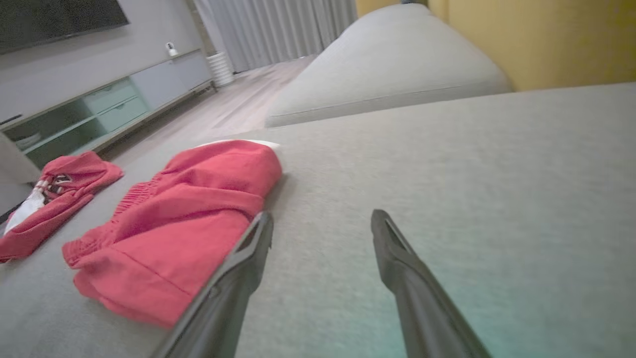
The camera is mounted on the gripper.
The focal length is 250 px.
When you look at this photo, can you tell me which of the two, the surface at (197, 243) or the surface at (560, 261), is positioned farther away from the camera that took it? The surface at (197, 243)
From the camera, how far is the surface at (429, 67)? 50.8cm
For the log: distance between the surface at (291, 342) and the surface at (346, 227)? 8.0cm
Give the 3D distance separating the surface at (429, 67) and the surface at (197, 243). 55.9cm
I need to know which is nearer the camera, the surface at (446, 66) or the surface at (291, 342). The surface at (291, 342)
